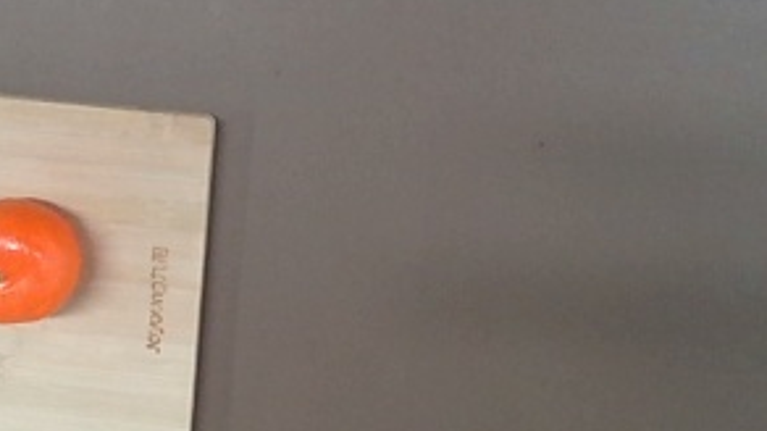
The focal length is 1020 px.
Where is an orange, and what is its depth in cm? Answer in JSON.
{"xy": [19, 245], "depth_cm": 58.9}
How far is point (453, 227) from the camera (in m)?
0.637
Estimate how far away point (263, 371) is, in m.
0.660
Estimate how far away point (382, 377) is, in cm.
65.6
